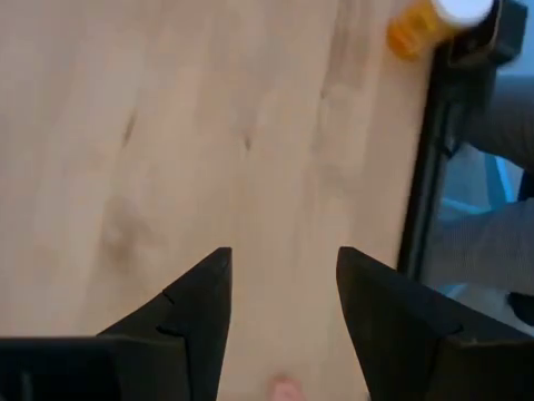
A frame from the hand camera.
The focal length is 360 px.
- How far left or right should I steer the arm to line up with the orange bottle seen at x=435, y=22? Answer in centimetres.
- 12.3 cm right, more or less.
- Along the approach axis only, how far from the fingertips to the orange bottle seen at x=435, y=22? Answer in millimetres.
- That'd be 191 mm.
